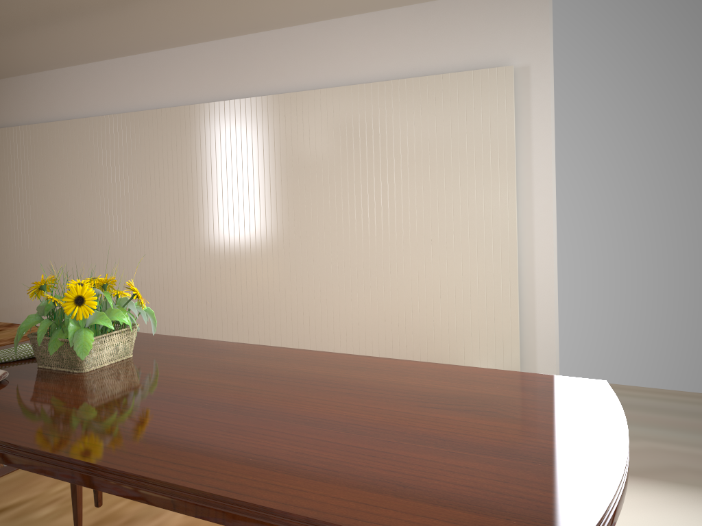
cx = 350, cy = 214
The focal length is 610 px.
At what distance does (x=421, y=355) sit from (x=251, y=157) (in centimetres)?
195

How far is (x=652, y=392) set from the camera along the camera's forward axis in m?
3.47

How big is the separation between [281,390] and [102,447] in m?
0.38

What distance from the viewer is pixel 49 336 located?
5.21 ft

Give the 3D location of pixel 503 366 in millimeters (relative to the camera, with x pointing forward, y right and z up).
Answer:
(3838, 966, -965)

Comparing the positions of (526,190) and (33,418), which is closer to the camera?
(33,418)

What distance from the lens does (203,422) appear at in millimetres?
1119

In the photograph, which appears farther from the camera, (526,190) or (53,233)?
(53,233)

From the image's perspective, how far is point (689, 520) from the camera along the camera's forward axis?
83.6 inches

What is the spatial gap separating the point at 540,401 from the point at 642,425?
7.22 ft

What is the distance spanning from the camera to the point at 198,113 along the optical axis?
4.87m

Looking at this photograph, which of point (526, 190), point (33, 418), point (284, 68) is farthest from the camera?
point (284, 68)

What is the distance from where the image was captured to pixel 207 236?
488 cm

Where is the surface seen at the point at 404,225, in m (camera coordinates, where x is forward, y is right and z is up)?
(4.10, 0.36, -0.08)

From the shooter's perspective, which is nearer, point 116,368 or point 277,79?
point 116,368

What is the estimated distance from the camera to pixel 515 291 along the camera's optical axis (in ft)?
12.4

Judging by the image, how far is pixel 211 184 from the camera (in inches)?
191

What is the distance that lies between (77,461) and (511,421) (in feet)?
2.41

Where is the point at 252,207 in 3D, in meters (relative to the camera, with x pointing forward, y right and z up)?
(4.67, -0.76, 0.06)

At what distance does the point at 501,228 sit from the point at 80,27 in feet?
10.8

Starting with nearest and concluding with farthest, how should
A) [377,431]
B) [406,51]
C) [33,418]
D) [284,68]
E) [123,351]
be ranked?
[377,431] → [33,418] → [123,351] → [406,51] → [284,68]

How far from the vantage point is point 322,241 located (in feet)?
14.4

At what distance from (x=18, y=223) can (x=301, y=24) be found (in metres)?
3.58
